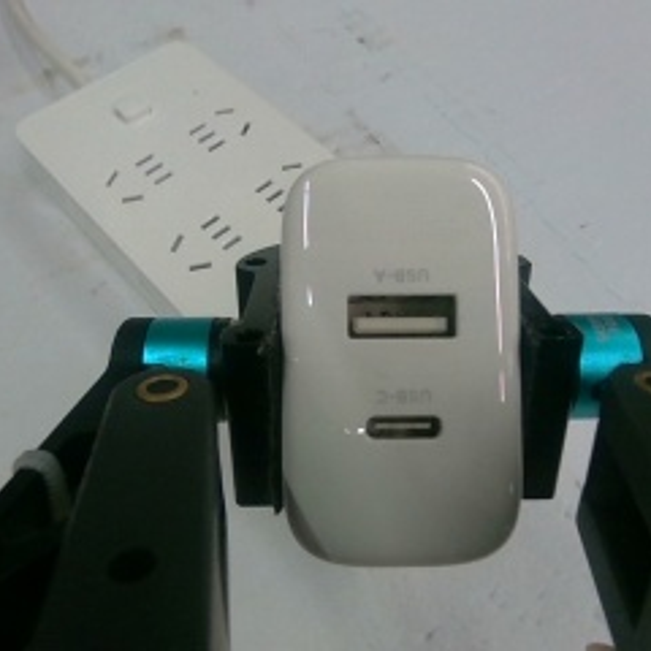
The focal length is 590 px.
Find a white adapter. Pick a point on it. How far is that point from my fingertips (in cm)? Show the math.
Where the fingertips would meet: at (376, 370), depth ≈ 11.2 cm
White adapter: at (397, 250), depth ≈ 9.4 cm
Ahead = object depth - fingertip depth = 9.4 - 11.2 = -1.8 cm
Right of the fingertips ≈ 0.2 cm
Down from the fingertips ≈ -2.0 cm
Distance = √(ahead² + right² + down²) = √((-1.8)² + 0.2² + (-2.0)²) = 2.7 cm
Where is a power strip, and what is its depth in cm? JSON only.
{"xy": [172, 155], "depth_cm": 22.7}
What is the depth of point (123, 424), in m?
0.071
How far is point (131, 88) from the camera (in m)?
0.246
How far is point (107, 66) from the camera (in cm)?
29.9
